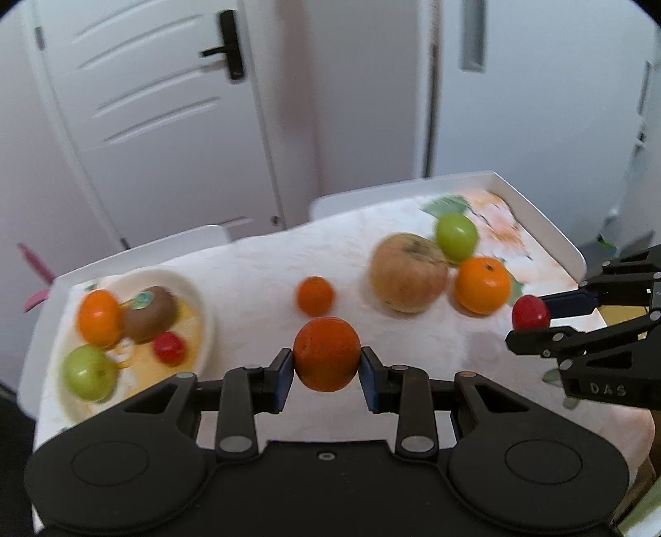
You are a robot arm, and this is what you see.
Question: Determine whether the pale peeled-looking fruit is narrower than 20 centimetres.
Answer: yes

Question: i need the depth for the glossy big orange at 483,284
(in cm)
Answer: 24.9 centimetres

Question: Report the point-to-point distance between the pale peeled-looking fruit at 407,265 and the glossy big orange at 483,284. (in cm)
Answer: 7.6 centimetres

